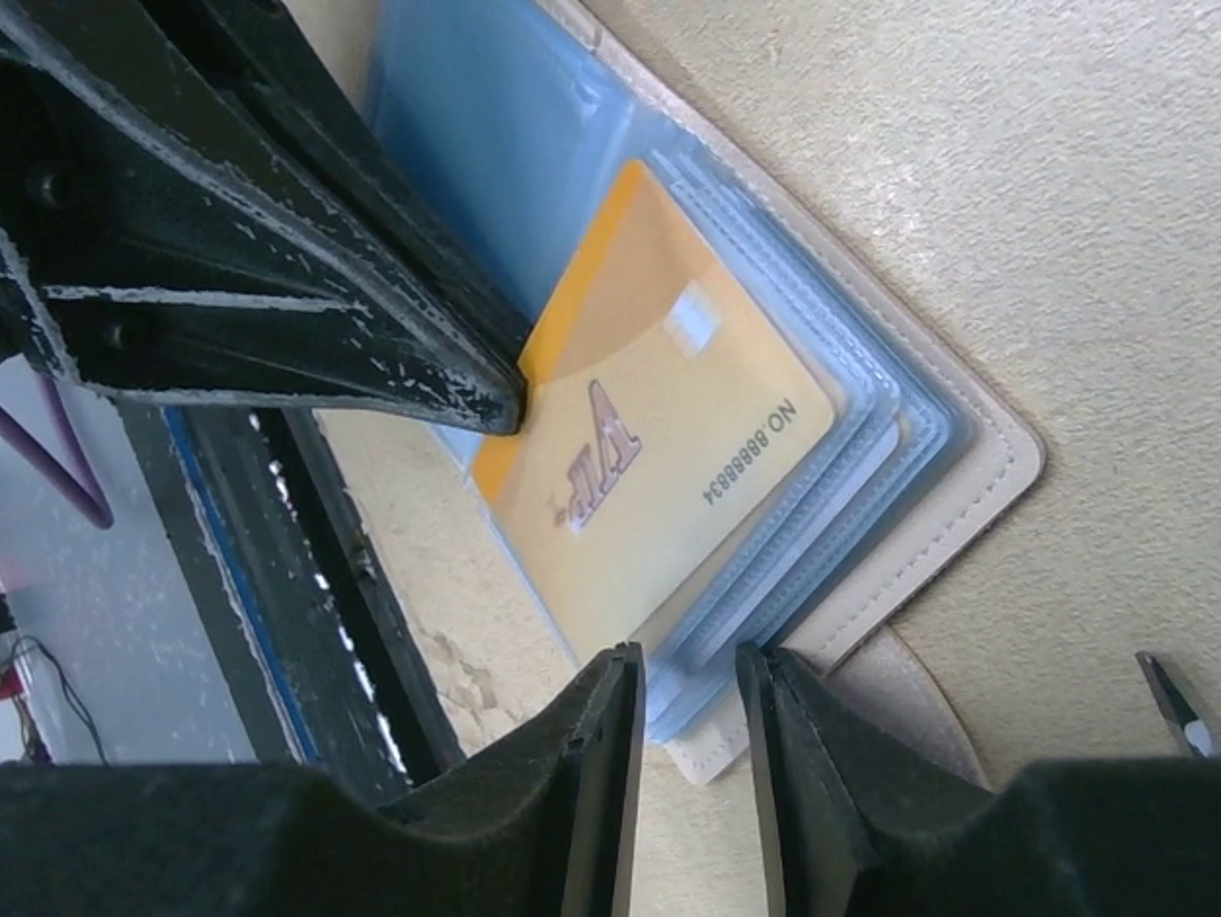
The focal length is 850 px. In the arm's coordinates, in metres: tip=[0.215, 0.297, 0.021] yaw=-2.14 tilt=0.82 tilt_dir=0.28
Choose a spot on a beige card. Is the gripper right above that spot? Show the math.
Beige card: pixel (679, 404)
Going straight down, the gripper lands at: (699, 629)
Error right in the picture ≈ -0.004 m
Error up in the picture ≈ 0.040 m
Picture right, in the arm's axes = (cos(yaw), sin(yaw)) = (cos(-2.14), sin(-2.14)) = (-0.539, -0.842)
Picture up, in the arm's axes = (-sin(yaw), cos(yaw)) = (0.842, -0.539)
Move = error right × picture right + error up × picture up = -0.004 × (-0.539, -0.842) + 0.040 × (0.842, -0.539) = (0.036, -0.018) m
New position = tip + move = (0.215, 0.297) + (0.036, -0.018) = (0.251, 0.279) m
Distance to move = √(0.036² + (-0.018)²) = 0.040 m
Lined up (within 0.02 m)? 0.040 ≥ 0.02, so no
